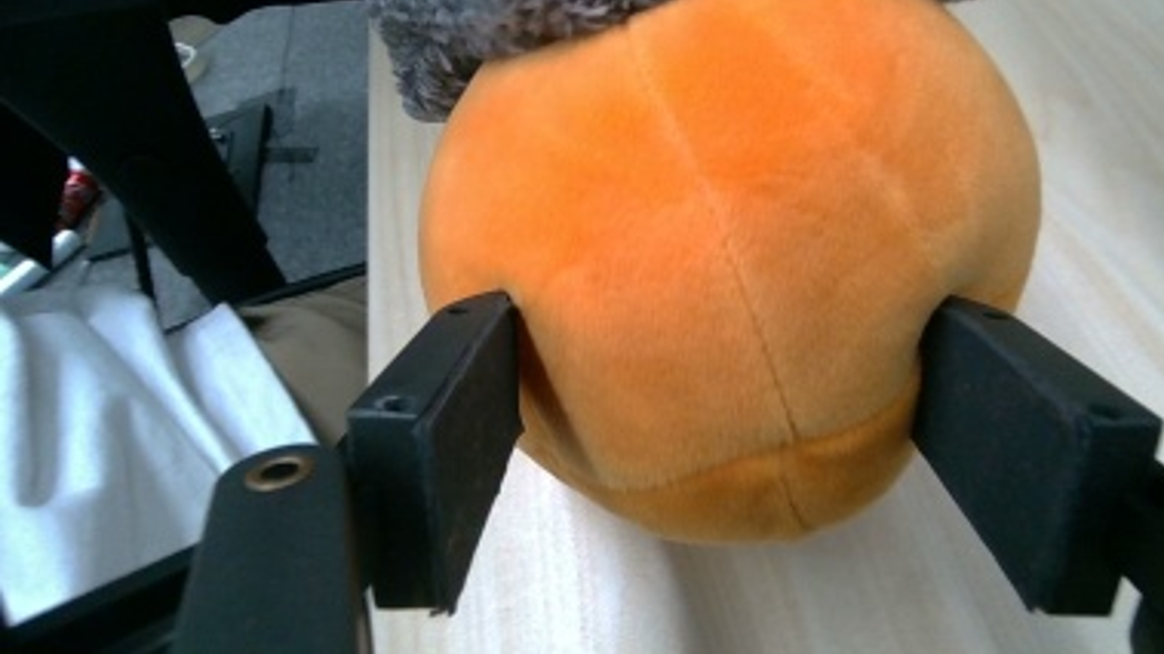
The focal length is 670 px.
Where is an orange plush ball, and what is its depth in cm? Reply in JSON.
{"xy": [735, 176], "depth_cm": 9.7}
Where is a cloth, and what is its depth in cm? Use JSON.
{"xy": [142, 406], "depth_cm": 26.2}
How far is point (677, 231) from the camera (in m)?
0.098
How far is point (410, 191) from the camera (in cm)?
25.2
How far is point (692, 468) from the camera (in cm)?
10.8
